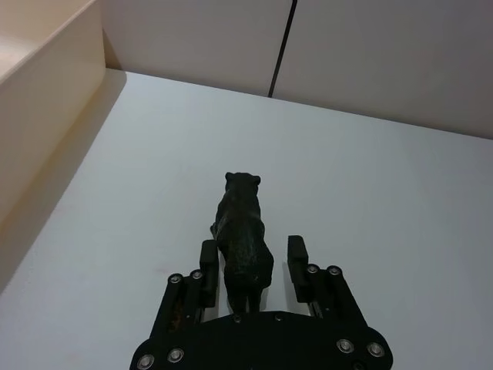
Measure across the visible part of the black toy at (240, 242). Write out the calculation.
True size ≈ 2.6 cm
Edges: (216, 246), (264, 239)
Apparent size = √((264 − 216)² + (246 − 239)²) = 49 px
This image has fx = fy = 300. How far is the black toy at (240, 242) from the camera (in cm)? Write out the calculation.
Distance = focal length × true size / apparent size = 300 × 2.6 / 49 = 15.9 cm
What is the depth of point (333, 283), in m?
0.14
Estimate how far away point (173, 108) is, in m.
0.29
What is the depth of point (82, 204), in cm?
20.3
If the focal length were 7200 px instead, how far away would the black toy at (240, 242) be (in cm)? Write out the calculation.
Distance = focal length × true size / apparent size = 7200 × 2.6 / 49 = 382.0 cm
